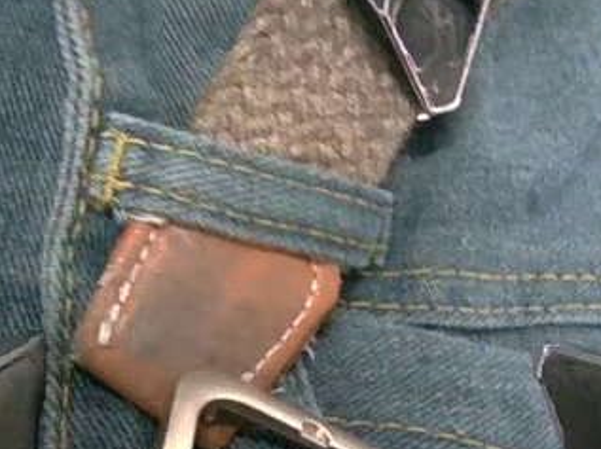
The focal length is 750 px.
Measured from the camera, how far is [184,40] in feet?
0.420

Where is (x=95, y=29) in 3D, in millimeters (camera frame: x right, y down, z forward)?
(-34, -32, 122)

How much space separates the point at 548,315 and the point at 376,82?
1.98 inches

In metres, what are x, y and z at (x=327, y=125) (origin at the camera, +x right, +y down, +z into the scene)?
(0.004, -0.016, 0.120)

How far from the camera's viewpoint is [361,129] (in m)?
0.122

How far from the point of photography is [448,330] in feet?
0.406

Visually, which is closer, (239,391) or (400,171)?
(239,391)

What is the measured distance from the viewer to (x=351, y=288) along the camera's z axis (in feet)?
0.402

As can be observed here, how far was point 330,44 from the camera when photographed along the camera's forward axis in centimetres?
12.3

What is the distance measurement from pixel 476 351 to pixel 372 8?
0.058 metres

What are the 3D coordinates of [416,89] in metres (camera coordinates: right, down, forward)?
(0.019, -0.022, 0.125)

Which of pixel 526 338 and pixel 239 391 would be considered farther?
pixel 526 338

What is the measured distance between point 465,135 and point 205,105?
51 millimetres

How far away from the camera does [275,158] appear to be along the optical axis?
11.5 centimetres

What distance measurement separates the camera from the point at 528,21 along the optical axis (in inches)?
6.24

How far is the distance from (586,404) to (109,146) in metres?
0.075

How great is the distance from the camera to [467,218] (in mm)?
133

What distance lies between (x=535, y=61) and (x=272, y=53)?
0.202ft

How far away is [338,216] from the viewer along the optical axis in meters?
0.117
